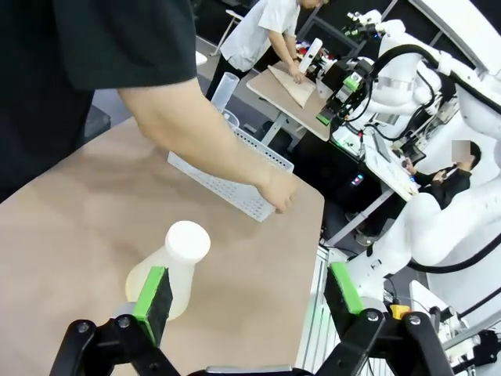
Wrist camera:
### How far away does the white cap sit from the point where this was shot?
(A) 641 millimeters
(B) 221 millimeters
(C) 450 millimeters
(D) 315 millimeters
D

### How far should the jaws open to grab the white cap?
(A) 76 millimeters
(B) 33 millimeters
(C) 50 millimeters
C

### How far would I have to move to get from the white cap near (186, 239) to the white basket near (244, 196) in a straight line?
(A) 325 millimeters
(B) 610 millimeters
A

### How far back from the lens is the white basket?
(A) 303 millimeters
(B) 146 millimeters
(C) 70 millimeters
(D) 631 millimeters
D

